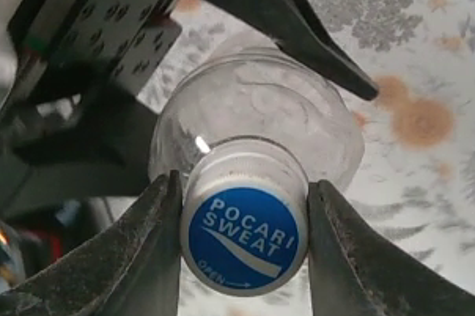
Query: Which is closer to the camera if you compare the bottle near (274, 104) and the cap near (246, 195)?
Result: Looks like the cap.
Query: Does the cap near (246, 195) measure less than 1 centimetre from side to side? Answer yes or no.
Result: no
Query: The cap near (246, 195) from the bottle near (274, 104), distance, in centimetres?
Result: Somewhere around 6.0 centimetres.
